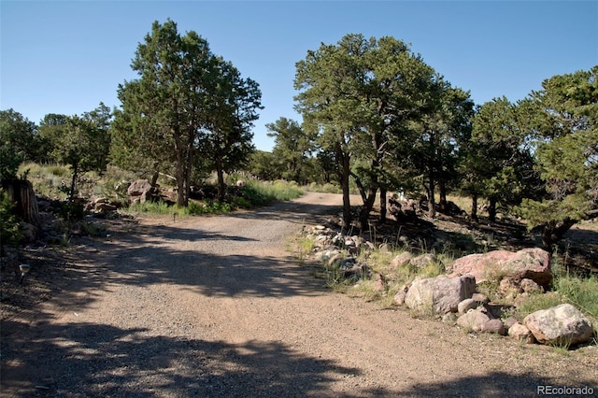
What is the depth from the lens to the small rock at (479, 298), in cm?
571.9
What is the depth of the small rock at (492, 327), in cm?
498.8
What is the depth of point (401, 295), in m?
6.25
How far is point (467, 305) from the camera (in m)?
5.51
